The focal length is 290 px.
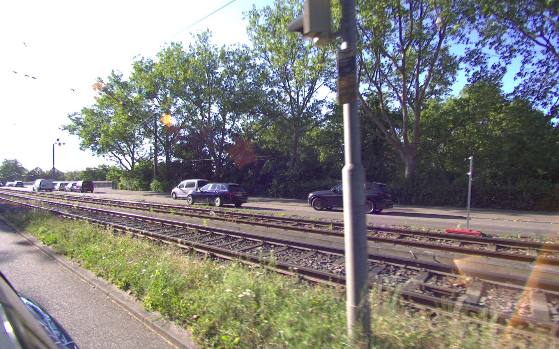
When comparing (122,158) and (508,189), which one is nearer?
(508,189)

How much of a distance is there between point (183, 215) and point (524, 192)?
17.4 m

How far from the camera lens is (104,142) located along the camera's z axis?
36.0 meters

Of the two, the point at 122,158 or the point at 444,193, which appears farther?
the point at 122,158

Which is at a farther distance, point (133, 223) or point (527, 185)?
point (527, 185)

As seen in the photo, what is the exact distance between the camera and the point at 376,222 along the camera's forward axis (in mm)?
11312

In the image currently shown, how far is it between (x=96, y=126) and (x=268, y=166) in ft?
95.1

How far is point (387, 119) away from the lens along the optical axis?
22834 mm

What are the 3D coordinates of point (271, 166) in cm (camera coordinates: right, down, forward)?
(-30, -62, 2656)

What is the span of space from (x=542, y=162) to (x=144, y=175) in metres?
45.8

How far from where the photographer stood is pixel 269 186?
28.4 meters

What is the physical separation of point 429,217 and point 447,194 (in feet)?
14.4

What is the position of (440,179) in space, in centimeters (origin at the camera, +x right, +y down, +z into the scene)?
(1140, 38, 2001)

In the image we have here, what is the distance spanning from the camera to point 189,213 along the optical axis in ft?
45.7

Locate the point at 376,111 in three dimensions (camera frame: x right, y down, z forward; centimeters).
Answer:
(867, -517, 2489)

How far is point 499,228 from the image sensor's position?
1003 centimetres

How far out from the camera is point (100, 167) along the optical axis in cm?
7210

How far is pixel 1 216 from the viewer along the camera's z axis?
1296 centimetres

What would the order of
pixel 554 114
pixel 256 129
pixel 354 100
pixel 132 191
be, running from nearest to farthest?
1. pixel 354 100
2. pixel 554 114
3. pixel 256 129
4. pixel 132 191

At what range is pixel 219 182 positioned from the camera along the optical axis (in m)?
32.4

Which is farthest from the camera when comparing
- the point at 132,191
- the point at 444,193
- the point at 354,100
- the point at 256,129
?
the point at 132,191

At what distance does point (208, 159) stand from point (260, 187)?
865 centimetres

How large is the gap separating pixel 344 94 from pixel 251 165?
27280mm
